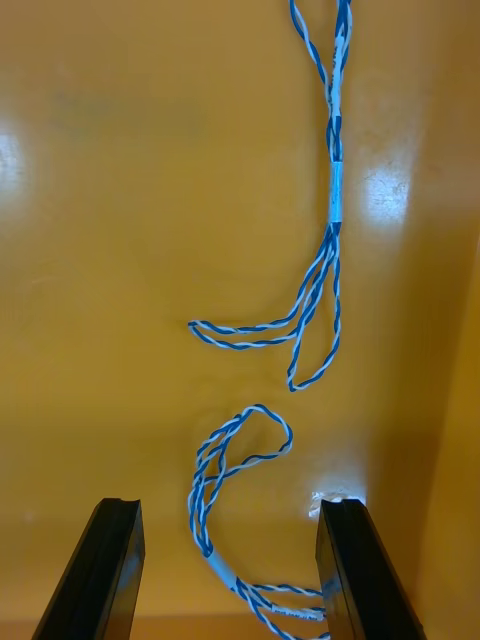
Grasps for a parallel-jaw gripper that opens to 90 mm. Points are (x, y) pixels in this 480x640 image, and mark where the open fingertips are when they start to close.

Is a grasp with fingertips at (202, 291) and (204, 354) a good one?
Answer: Yes

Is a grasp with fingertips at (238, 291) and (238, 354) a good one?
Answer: Yes

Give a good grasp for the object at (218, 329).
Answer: [[243, 359], [252, 287]]

